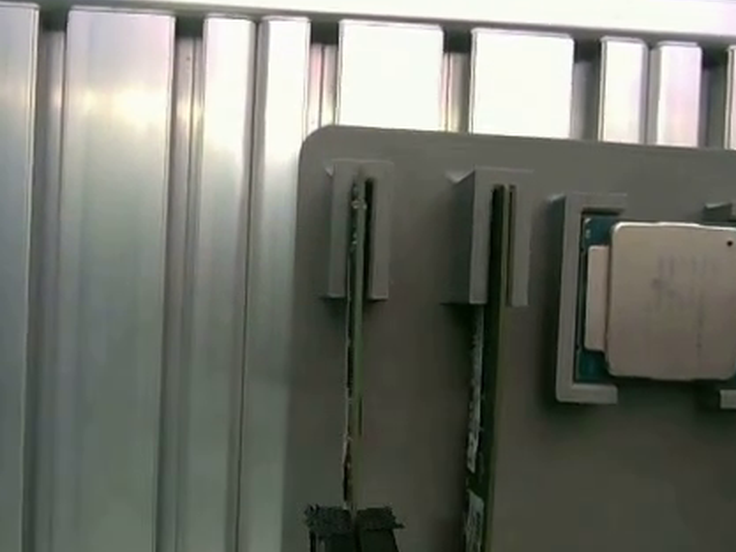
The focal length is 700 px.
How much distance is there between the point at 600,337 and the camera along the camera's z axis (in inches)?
7.65

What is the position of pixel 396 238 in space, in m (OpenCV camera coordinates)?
(0.008, -0.010, 0.202)

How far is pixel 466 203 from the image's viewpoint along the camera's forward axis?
0.619ft

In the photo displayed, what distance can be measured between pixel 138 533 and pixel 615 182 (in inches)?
6.89

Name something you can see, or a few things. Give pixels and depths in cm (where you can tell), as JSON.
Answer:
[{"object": "ram", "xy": [355, 360]}, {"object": "grey holder", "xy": [643, 484], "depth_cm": 20.6}]

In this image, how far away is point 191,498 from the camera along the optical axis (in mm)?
201

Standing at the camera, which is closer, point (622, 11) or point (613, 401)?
point (613, 401)

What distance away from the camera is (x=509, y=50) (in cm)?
21.5

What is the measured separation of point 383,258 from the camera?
0.180 m

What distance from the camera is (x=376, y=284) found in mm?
180

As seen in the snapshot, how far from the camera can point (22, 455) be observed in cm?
19.5

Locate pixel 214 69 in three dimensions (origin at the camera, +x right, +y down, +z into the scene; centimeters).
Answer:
(-4.6, -6.1, 20.7)

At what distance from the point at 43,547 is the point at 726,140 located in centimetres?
24.1

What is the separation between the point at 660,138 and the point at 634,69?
23mm

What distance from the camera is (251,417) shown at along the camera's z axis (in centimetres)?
20.2
